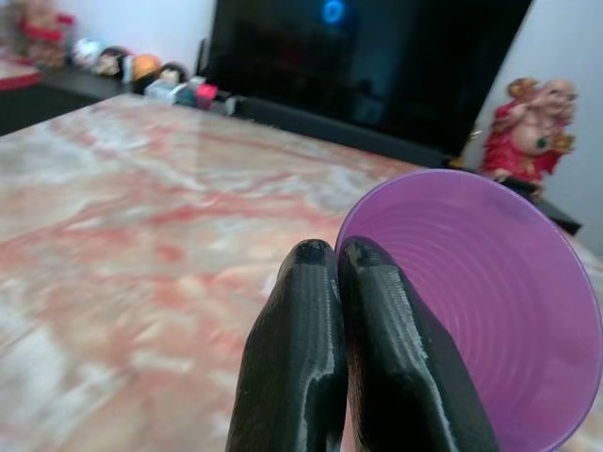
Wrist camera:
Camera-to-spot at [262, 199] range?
about 0.482 m

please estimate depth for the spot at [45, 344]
about 0.228 m

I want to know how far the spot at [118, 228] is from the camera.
about 0.352 m

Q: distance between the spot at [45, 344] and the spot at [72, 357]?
about 0.019 m

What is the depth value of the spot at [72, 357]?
about 0.225 m

